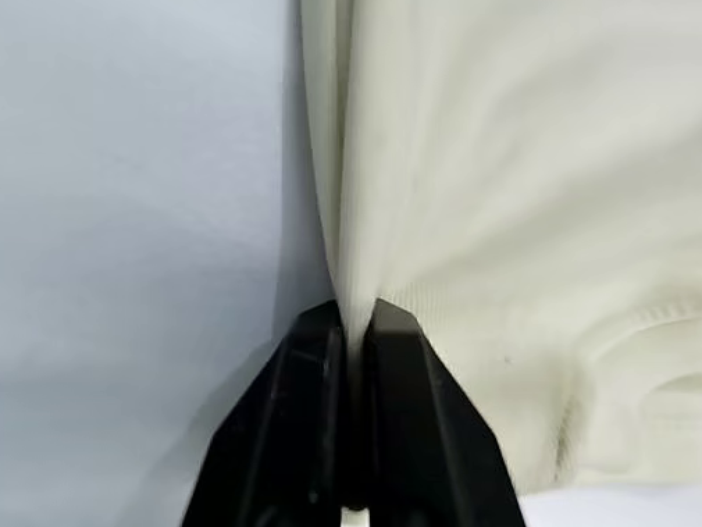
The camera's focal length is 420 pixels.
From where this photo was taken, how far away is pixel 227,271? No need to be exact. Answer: Looks like 9 centimeters.
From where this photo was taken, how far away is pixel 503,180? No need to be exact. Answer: Looks like 11 centimeters.
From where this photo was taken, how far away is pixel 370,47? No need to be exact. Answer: Looks like 9 centimeters.
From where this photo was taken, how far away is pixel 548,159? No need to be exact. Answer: Looks like 12 centimeters.
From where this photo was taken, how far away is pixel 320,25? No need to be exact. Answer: Looks like 9 centimeters.
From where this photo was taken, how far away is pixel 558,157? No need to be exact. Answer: Looks like 12 centimeters.
